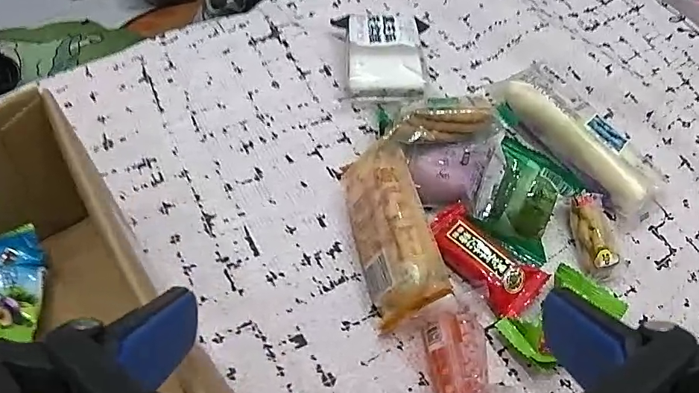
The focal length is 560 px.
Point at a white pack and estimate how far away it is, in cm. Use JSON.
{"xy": [383, 50], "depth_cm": 37.1}
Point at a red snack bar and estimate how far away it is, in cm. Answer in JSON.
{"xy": [488, 256], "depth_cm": 28.7}
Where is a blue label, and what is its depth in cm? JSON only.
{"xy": [608, 133], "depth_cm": 34.1}
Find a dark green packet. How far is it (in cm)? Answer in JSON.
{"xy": [518, 197], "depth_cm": 29.7}
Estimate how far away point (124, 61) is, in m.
0.369
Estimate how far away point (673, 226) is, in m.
0.326
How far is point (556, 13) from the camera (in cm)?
45.7
